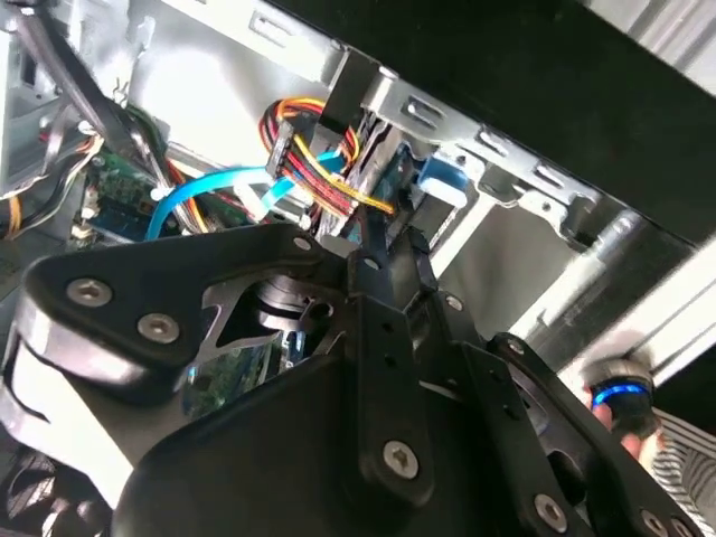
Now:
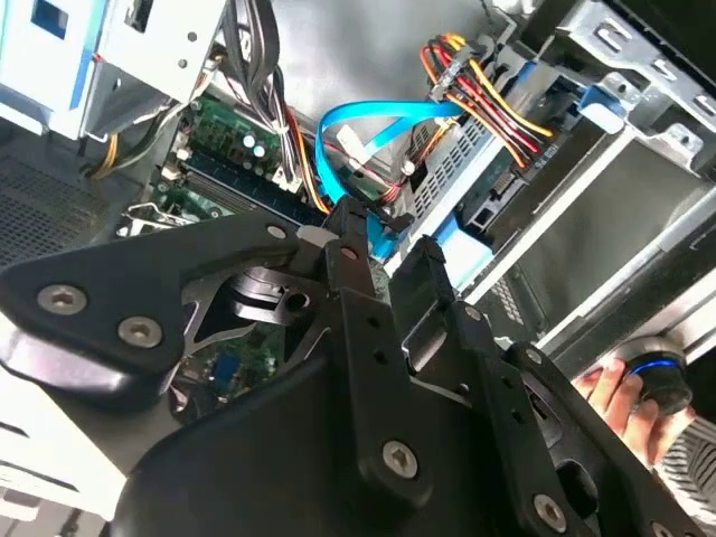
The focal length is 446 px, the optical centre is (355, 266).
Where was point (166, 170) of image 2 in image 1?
[75, 229]
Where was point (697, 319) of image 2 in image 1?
[658, 342]
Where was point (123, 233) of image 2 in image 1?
hidden
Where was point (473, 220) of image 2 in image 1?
hidden
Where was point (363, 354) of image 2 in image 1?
on the gripper
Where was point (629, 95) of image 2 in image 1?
[471, 165]
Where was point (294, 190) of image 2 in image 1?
hidden
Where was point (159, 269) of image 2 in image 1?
on the gripper
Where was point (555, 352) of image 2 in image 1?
hidden
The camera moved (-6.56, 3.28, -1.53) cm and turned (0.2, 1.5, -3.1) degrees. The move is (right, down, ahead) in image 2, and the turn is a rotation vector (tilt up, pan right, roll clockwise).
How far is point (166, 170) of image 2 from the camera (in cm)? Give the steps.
Same point in image 1: (75, 229)
Lens distortion: small
Corrected for the turn = (75, 229) rotated by (-0.2, -1.5, 3.1) degrees = (61, 214)
Disparity in x = 61 - 166 = -105 px
Pixels from centre = 61 - 355 = -294 px
Depth = (focal length * move right - pixels from centre * move ahead) / disparity = (446 * (-6.56) - (-294) * (-1.53)) / (-105) = (-2925.76 - 449.82) / (-105) = -3375.58 / (-105) = 32.1 cm
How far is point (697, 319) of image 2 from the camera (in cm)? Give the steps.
Same point in image 1: (658, 342)
Lens distortion: small
Corrected for the turn = (658, 342) rotated by (-0.2, -1.5, 3.1) degrees = (637, 358)
Disparity in x = 637 - 697 = -60 px
Pixels from centre = 637 - 355 = 282 px
Depth = (focal length * move right - pixels from centre * move ahead) / disparity = (446 * (-6.56) - 282 * (-1.53)) / (-60) = (-2925.76 - (-431.46)) / (-60) = -2494.3 / (-60) = 41.6 cm
